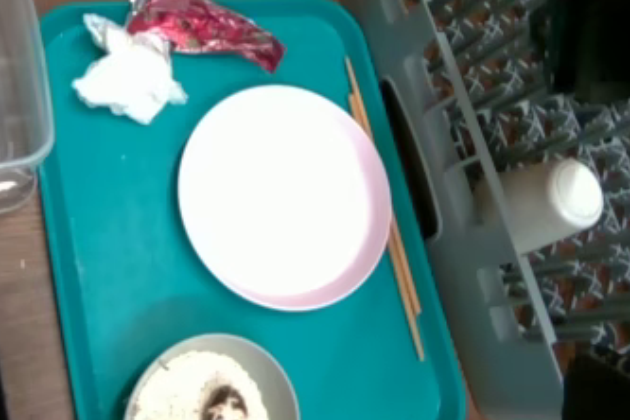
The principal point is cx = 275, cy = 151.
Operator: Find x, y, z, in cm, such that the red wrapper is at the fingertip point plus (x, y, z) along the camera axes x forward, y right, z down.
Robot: (41.8, -5.8, -13.7)
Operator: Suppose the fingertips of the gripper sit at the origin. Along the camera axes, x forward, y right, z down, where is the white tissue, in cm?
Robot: (37.5, -11.1, -8.5)
